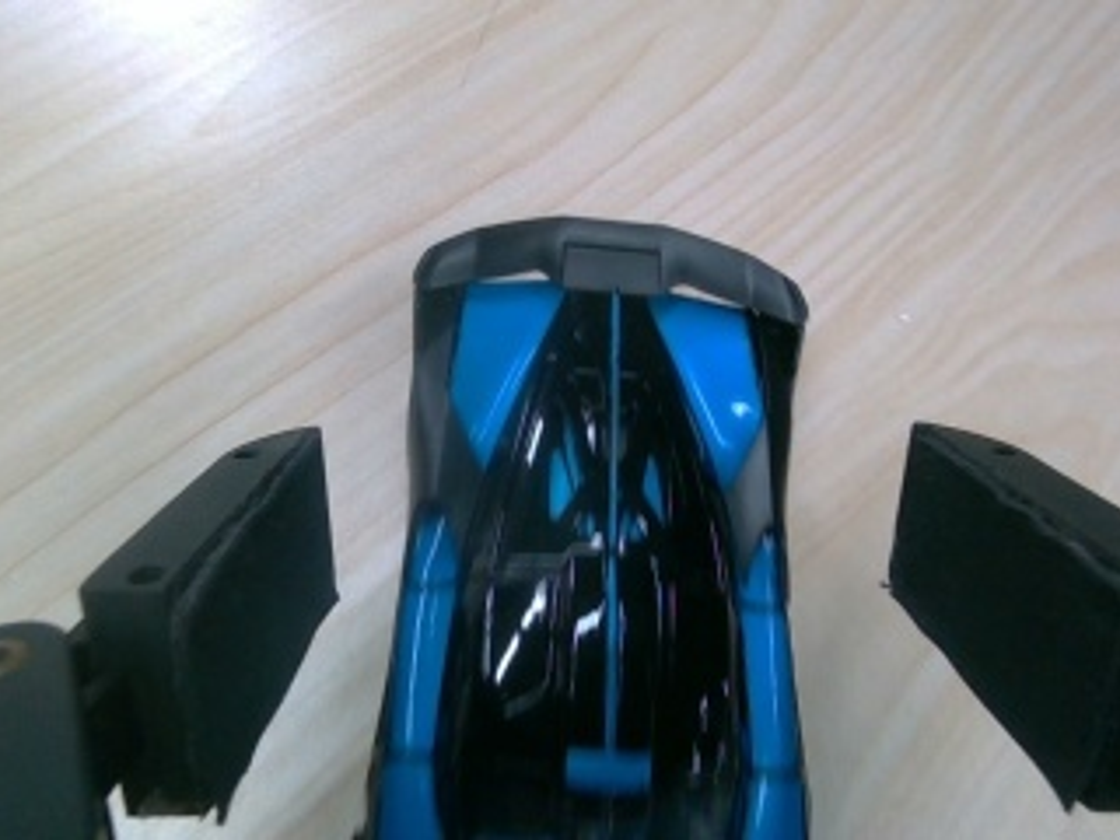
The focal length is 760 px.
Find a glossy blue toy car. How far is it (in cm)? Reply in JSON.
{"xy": [586, 719], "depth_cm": 10.6}
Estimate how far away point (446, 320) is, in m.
0.131
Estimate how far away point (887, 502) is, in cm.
15.6
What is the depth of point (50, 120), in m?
0.172
